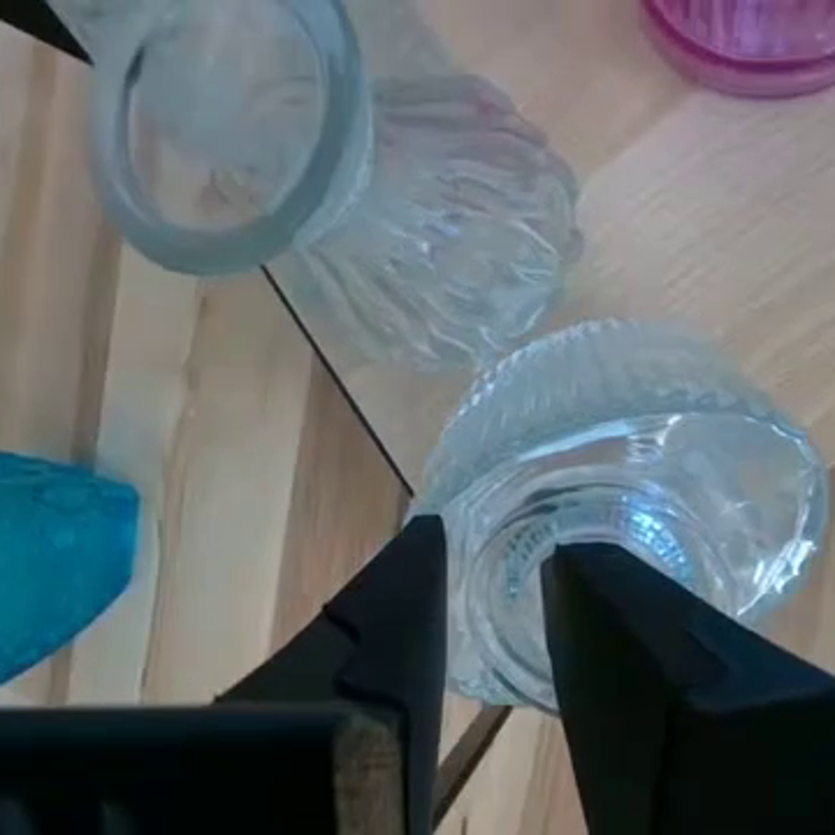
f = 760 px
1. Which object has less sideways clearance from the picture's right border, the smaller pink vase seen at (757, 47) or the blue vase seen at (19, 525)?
the smaller pink vase
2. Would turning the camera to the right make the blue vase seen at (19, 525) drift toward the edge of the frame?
yes
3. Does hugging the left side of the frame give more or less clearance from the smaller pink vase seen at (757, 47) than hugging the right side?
more
